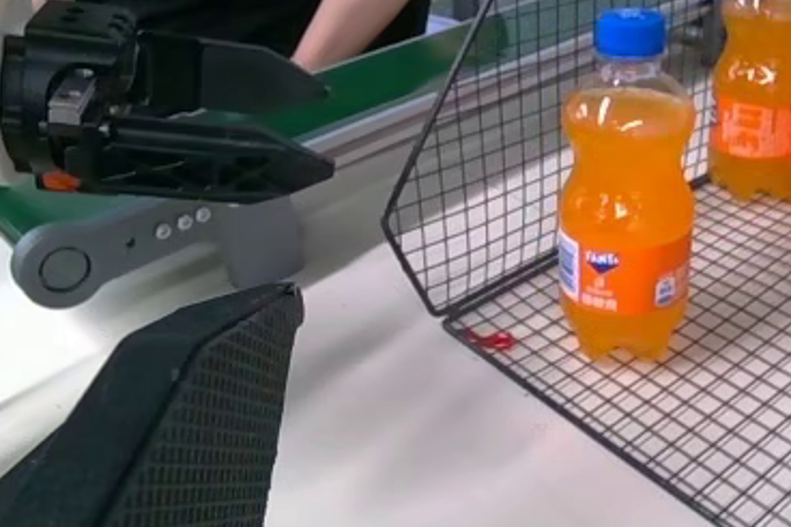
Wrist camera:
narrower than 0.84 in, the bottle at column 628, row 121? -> no
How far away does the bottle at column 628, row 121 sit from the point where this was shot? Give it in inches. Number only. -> 13.8
